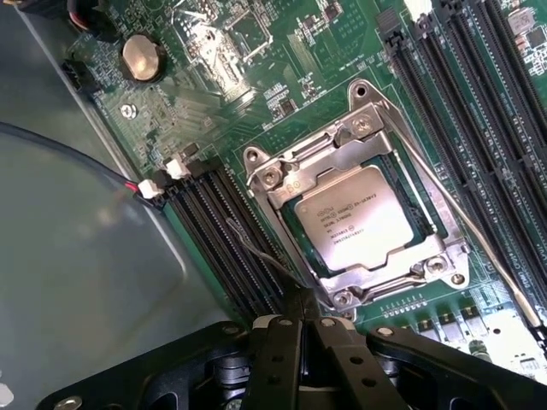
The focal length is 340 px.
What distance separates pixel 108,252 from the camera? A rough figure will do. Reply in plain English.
In this image, the depth of pixel 108,252 is roughly 6 inches.
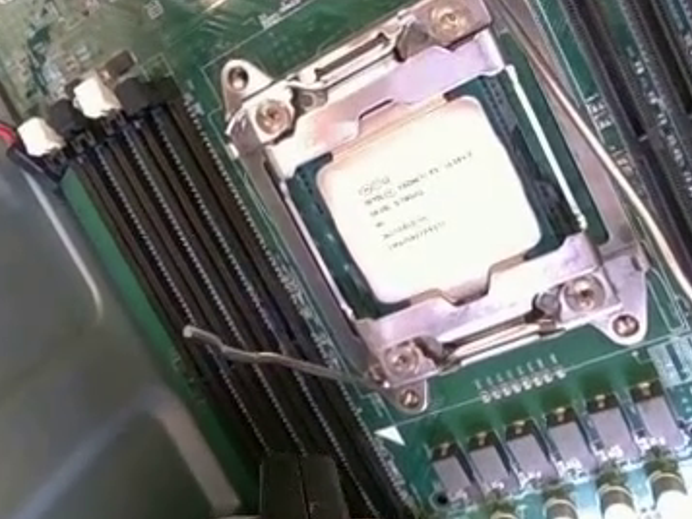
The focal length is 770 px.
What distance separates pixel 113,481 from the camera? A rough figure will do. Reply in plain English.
In this image, the depth of pixel 113,481 is roughly 7 inches.
